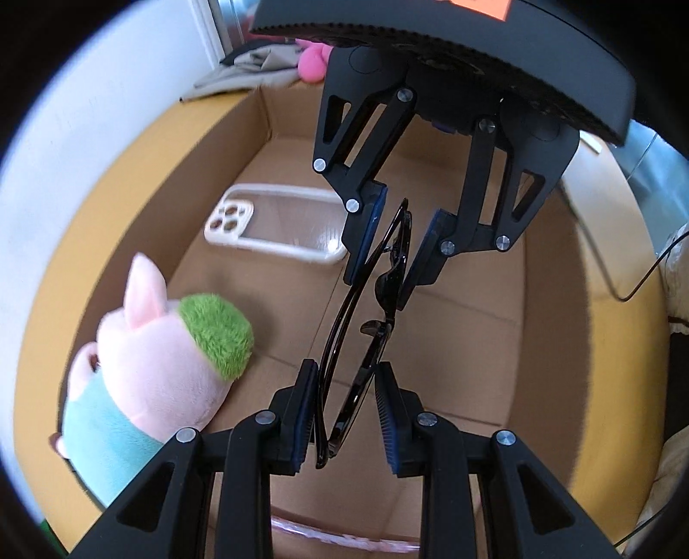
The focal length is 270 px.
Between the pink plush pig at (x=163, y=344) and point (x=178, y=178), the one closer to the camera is the pink plush pig at (x=163, y=344).
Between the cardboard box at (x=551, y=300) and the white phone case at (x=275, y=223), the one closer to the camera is the cardboard box.
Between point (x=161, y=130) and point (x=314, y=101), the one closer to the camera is point (x=314, y=101).
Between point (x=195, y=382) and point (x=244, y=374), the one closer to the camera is point (x=195, y=382).
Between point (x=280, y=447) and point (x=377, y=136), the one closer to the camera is point (x=280, y=447).
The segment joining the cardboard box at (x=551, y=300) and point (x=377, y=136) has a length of 0.174 m.
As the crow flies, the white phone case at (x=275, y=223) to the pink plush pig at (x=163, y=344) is 0.153 m.
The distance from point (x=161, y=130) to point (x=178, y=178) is 0.439 m.
